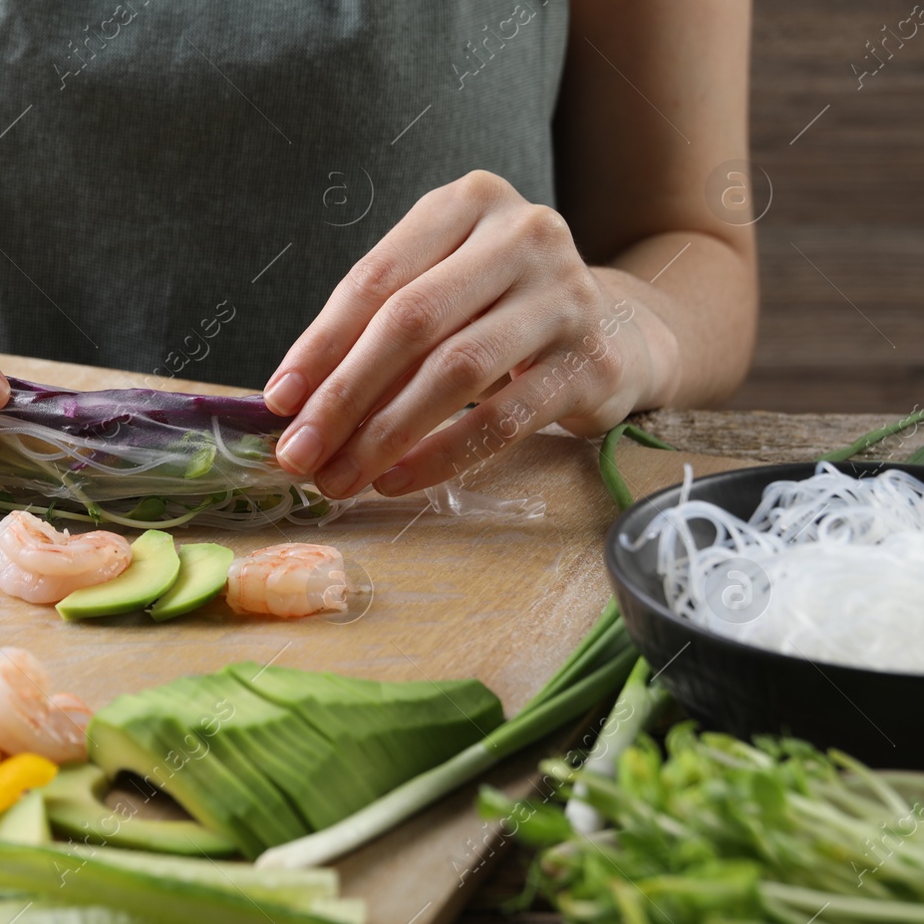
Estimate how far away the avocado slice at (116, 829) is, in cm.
80.8
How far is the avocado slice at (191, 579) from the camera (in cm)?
93.5
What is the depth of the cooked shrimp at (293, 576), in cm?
92.2
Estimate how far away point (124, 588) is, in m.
0.928
